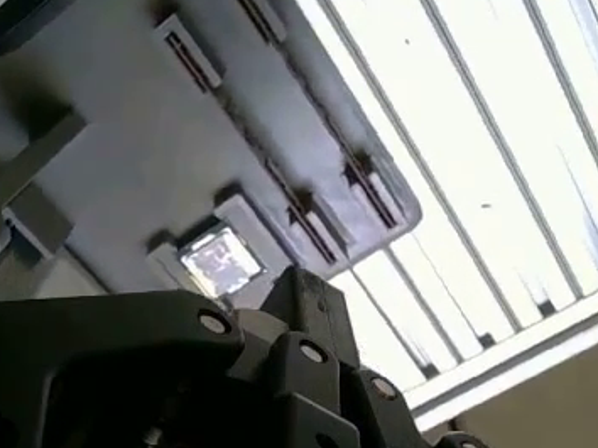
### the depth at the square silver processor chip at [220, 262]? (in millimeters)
359 mm

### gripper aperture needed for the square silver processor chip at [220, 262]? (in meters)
0.035 m

